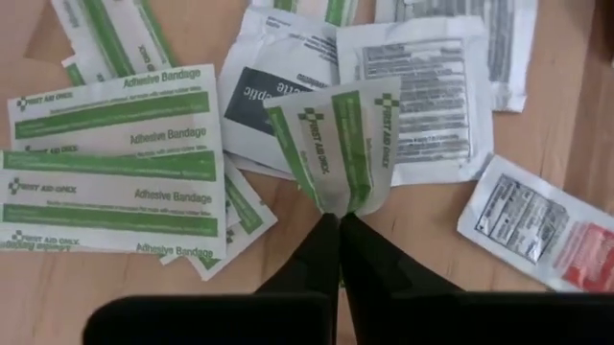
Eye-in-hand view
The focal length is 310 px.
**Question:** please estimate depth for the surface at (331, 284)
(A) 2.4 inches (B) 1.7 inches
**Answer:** (A) 2.4 inches

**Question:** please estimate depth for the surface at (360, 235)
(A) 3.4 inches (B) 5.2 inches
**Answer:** (A) 3.4 inches

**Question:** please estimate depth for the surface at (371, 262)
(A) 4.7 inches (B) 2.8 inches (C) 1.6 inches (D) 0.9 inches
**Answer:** (B) 2.8 inches

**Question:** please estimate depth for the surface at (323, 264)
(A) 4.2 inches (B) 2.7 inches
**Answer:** (B) 2.7 inches

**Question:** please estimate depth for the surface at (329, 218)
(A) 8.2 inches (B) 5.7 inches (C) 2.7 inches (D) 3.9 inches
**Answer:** (D) 3.9 inches

